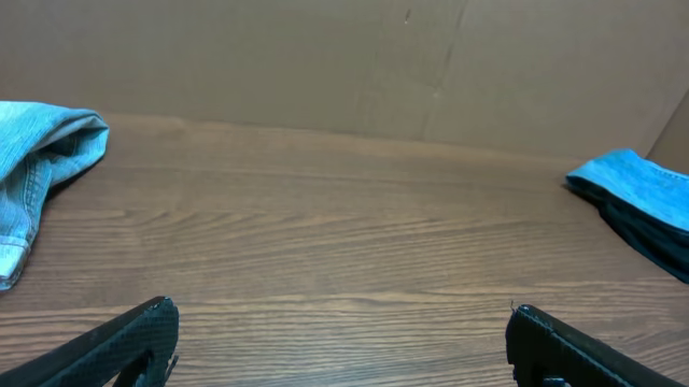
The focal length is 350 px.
- forward gap from the jaw tips along the gripper's axis to the denim seen at <54, 135>: 0.253 m.
- the denim seen at <54, 135> left/right of gripper: Left.
